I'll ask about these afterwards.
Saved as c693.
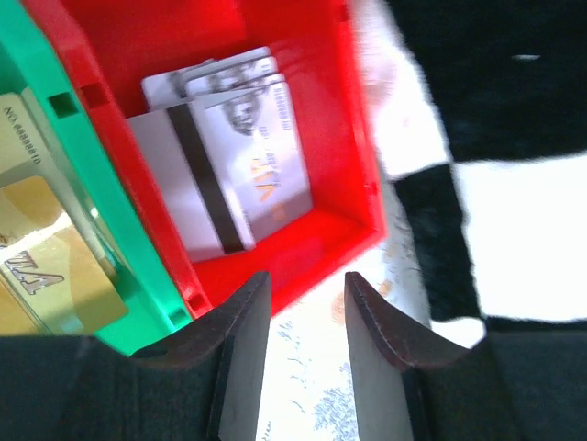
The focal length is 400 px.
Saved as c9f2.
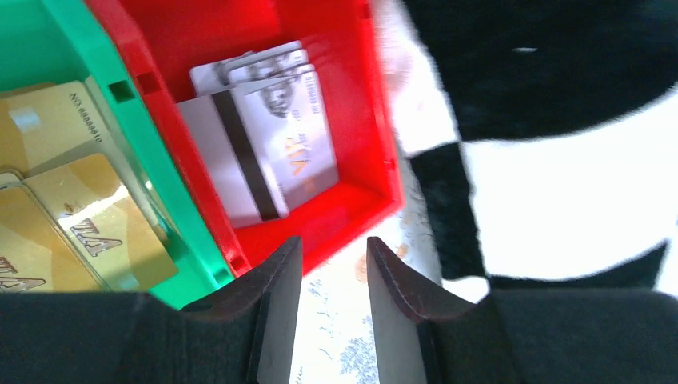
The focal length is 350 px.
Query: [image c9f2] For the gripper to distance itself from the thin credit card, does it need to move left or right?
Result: right
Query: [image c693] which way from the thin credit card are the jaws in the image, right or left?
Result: right
